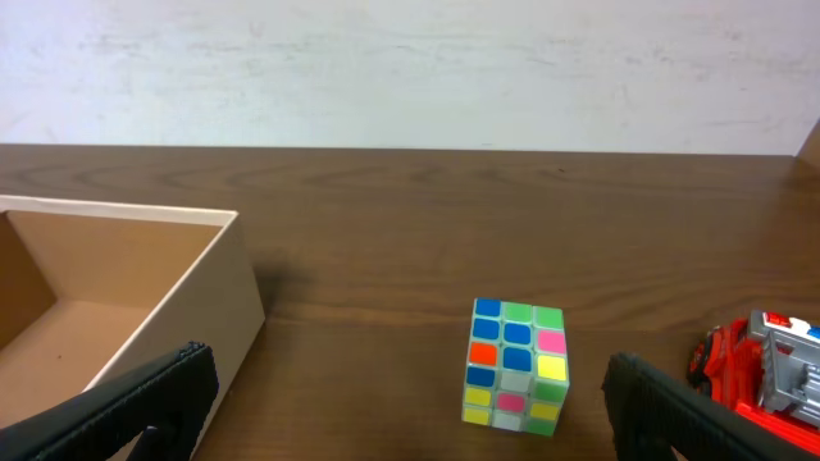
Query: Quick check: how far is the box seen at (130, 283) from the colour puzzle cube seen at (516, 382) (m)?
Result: 0.292 m
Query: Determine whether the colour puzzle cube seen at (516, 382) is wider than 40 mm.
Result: yes
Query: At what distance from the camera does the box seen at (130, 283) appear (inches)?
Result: 12.5 in
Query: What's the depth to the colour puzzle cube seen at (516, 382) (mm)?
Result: 228 mm
